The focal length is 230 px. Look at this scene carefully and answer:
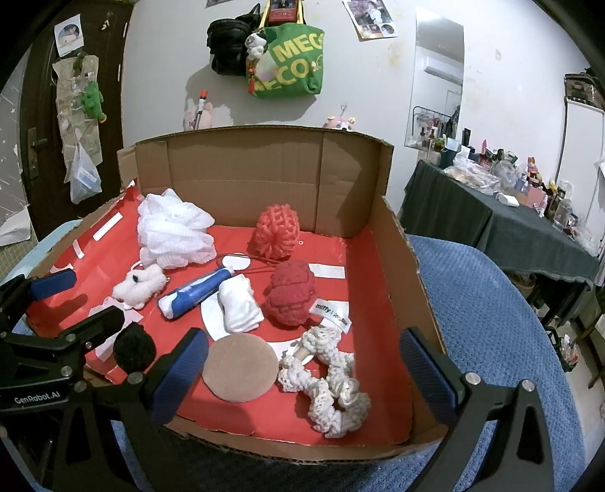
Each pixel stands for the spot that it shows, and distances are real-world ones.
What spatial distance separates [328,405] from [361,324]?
8.5 cm

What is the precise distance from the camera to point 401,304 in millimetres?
153

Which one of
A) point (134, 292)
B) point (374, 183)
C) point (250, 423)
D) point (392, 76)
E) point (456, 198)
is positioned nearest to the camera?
point (250, 423)

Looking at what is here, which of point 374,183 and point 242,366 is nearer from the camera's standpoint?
point 242,366

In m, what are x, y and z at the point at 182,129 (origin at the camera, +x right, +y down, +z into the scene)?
(-0.678, -0.750, 1.017)

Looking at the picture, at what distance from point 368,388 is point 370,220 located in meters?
0.198

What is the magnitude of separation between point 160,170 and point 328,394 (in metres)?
0.337

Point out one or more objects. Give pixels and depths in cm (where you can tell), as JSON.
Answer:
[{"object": "orange pouf", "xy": [276, 231], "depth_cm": 22.5}, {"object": "white mesh pouf", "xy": [174, 231]}, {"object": "white fluffy scrunchie", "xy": [140, 288], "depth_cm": 17.3}, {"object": "black pompom", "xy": [134, 348], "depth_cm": 12.2}, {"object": "dark-clothed table", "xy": [511, 227]}, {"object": "white roll", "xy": [240, 303], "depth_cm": 17.4}]

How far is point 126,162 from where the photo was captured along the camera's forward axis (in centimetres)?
24.2

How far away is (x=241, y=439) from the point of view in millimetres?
95

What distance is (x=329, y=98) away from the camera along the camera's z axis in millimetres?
900

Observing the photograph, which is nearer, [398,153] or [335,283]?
[335,283]

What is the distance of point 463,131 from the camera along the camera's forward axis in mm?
866

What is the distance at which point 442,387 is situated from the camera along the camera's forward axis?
0.062 meters

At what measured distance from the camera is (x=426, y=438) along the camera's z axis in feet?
0.268

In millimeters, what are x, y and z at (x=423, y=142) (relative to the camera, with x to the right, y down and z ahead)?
(620, -620, 960)

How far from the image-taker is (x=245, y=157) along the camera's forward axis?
0.256 metres

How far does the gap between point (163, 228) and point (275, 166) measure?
0.483ft
